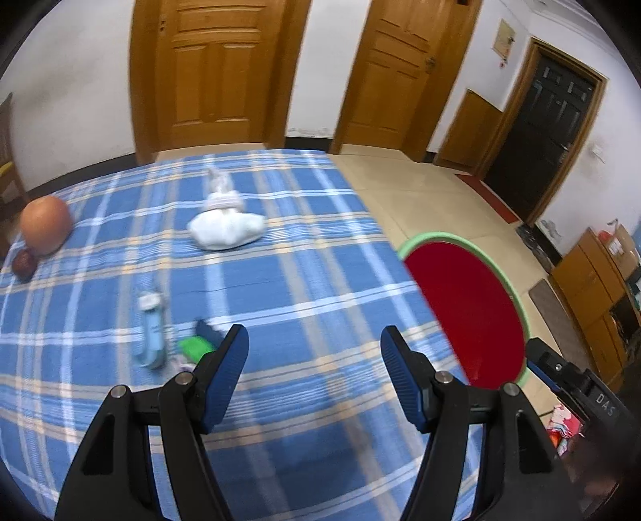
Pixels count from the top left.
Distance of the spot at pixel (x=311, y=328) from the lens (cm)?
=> 18.4
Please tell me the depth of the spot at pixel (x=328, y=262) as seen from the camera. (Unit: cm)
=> 22.8
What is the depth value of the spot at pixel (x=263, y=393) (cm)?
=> 14.5
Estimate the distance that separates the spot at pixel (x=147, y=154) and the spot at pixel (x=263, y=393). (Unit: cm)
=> 168.7
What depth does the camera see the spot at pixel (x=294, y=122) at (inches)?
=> 54.5
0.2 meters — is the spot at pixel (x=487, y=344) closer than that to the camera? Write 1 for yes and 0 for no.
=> 0
